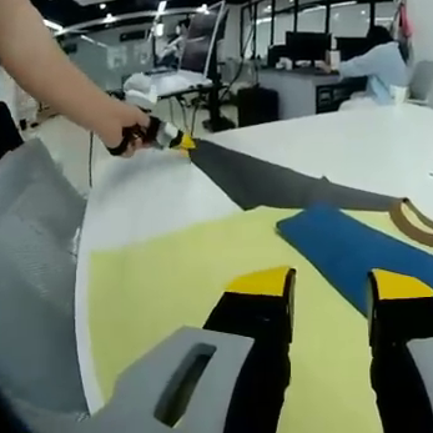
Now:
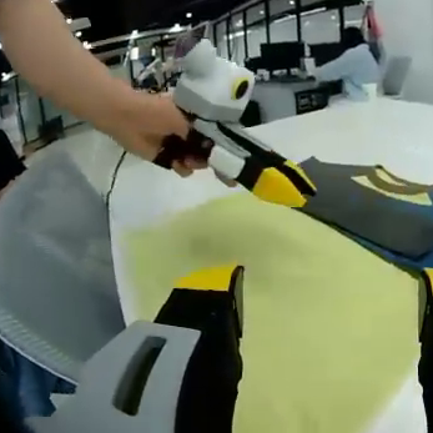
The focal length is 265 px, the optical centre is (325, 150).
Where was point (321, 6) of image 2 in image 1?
[352, 0]
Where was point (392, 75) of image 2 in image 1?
[419, 78]
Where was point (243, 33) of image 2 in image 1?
[271, 19]
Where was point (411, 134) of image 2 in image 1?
out of view
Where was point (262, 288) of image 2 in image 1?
hidden
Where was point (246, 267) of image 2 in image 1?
hidden
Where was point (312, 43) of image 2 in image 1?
[340, 35]
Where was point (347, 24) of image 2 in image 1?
[377, 20]
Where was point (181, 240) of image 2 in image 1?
[151, 274]
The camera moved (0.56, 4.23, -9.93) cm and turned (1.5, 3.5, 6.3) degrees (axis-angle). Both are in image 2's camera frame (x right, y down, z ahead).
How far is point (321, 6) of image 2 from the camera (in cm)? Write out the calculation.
In image 1: (352, 0)
Lens distortion: too large to triangulate
Estimated depth ≈ 405.9 cm
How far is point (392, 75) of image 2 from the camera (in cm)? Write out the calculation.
In image 1: (419, 78)
Lens distortion: too large to triangulate
Estimated depth ≈ 233.0 cm
